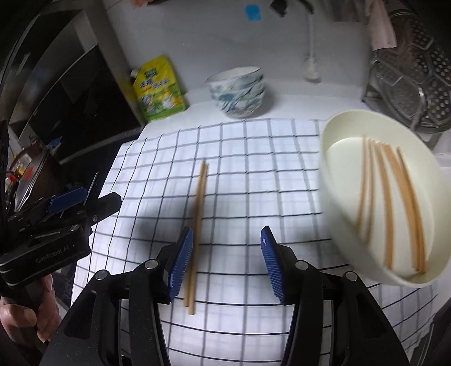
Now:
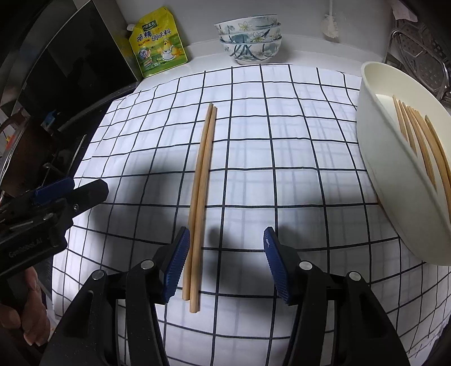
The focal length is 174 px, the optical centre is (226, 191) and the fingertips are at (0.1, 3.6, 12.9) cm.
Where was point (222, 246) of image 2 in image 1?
[210, 271]
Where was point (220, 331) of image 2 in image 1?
[210, 328]
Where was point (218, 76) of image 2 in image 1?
[210, 132]
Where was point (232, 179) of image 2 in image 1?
[218, 225]
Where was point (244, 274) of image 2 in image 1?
[226, 290]
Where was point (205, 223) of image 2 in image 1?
[198, 255]
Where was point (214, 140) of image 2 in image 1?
[206, 194]
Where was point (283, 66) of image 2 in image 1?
[264, 121]
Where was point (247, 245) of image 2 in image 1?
[228, 271]
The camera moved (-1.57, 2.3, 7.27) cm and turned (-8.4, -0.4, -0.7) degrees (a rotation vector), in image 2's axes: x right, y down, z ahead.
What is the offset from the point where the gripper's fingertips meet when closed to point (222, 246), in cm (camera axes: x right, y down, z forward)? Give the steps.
In image 1: (210, 271)
Lens distortion: too large to triangulate
Depth by eye ≈ 14.2 cm
Right of the camera = (x - centre x) * depth / focal length = (222 - 226) * 14.2 / 174 = -0.3 cm
Down from the camera = (y - centre y) * depth / focal length = (246 - 191) * 14.2 / 174 = 4.5 cm
Offset = (right, down, depth) - fingertips = (-0.3, 4.5, 14.2) - (0.1, 3.6, 12.9) = (-0.4, 0.9, 1.3) cm
Between the fingers? maybe
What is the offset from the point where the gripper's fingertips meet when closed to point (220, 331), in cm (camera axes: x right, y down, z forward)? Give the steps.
In image 1: (210, 328)
Lens distortion: too large to triangulate
Depth by eye ≈ 10.9 cm
Right of the camera ≈ -0.5 cm
Down from the camera ≈ 11.6 cm
Offset = (right, down, depth) - fingertips = (-0.5, 11.6, 10.9) - (0.1, 3.6, 12.9) = (-0.6, 8.0, -2.0) cm
Between the fingers? no
